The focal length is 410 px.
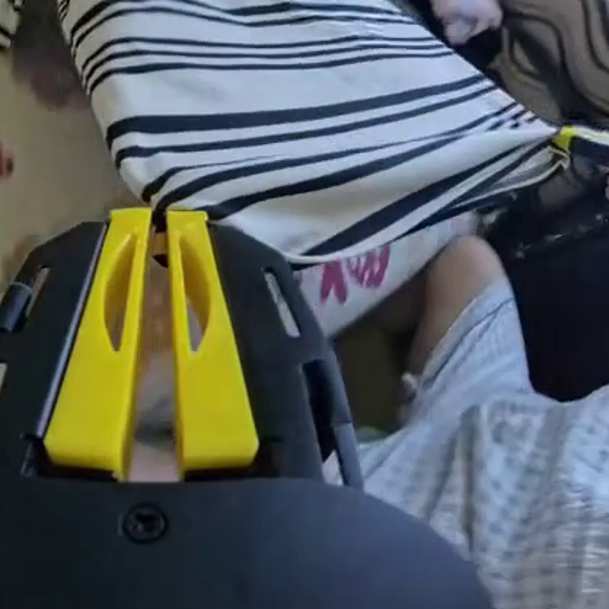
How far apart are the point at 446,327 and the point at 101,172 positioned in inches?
19.65

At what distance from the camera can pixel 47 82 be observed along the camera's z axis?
30.1 centimetres

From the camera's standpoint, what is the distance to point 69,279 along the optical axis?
82 mm

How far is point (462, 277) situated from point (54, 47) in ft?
2.093

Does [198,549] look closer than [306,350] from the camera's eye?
Yes

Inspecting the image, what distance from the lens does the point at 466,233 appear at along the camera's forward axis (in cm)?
74.3

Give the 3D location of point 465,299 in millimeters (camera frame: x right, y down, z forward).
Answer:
(240, 1, 608)

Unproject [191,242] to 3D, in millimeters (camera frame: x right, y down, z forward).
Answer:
(-29, -16, 102)

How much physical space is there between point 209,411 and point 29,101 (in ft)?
1.254

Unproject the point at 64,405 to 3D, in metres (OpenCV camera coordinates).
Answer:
(-0.041, 0.020, 0.064)

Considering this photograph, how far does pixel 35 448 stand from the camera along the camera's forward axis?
2.28 inches

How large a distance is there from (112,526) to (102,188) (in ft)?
1.147

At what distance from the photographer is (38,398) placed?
0.062 metres

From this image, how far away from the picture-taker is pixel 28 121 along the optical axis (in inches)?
11.28

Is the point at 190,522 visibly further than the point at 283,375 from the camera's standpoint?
No

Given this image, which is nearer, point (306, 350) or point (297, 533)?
point (297, 533)

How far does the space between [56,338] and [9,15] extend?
0.398m

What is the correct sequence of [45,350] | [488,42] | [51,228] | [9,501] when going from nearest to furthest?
[9,501], [45,350], [51,228], [488,42]

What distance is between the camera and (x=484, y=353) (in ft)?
1.782

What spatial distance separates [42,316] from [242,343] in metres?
0.042

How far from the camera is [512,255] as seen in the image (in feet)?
2.745

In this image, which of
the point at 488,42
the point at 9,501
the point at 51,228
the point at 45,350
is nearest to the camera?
the point at 9,501

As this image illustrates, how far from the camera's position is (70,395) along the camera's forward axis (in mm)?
66
